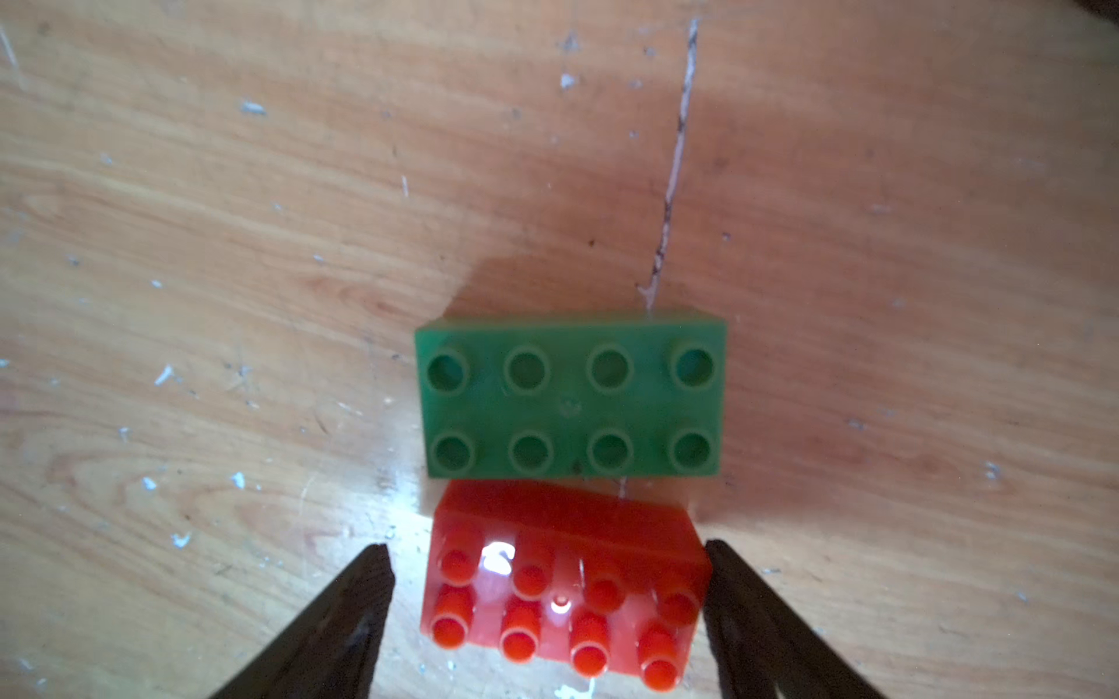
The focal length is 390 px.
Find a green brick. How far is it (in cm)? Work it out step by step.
Pixel: (545, 396)
Edges: (421, 400), (723, 393)
Span in pixels = sqrt((723 - 421)**2 + (400 - 393)**2) = 302 px
Actual span ~ 6.1 cm
Distance from the camera = focal length * actual span / span in pixels = 390 * 6.1 / 302 = 7.9 cm
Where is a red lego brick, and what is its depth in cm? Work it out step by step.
Pixel: (569, 576)
Edges: (430, 555), (701, 605)
Span in pixels = sqrt((701 - 430)**2 + (605 - 555)**2) = 276 px
Actual span ~ 6.0 cm
Distance from the camera = focal length * actual span / span in pixels = 390 * 6.0 / 276 = 8.5 cm
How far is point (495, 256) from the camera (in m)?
0.10
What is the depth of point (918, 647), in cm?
11.1
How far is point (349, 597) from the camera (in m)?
0.07
